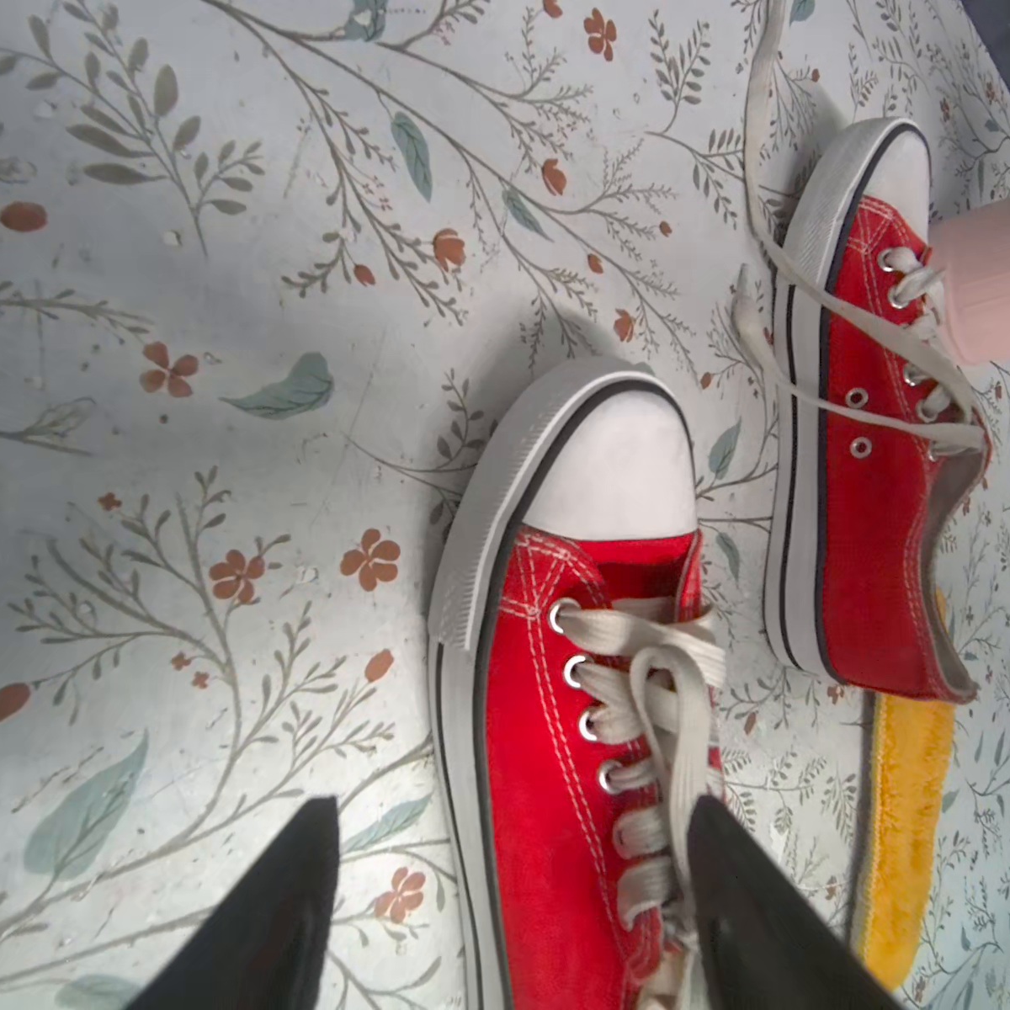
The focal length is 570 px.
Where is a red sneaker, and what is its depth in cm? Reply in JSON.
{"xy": [881, 436], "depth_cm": 23.7}
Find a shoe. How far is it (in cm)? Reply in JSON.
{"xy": [572, 646], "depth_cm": 15.6}
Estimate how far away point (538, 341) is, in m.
0.20
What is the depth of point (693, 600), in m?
0.17
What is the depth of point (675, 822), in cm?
15.0
